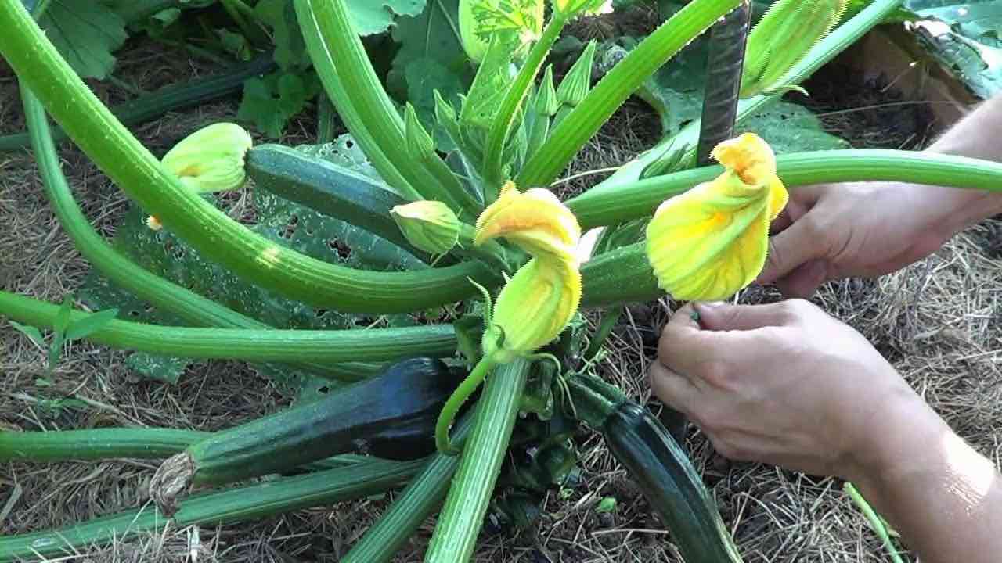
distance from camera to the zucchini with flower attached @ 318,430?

91.2 cm

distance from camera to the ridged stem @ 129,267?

98.7 cm

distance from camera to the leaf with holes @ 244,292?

107.4 cm

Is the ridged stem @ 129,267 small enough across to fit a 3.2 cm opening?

yep

